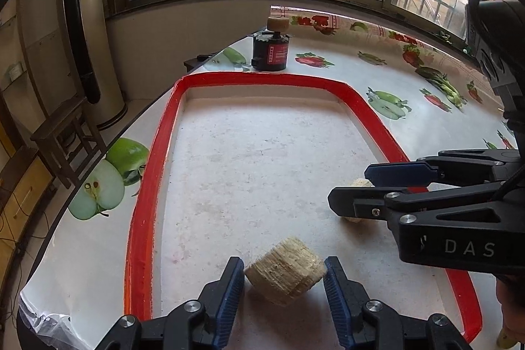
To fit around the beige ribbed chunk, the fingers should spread 3.4 centimeters.
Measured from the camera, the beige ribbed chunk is 9.9 centimeters away.
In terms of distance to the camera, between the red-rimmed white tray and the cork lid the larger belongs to the cork lid.
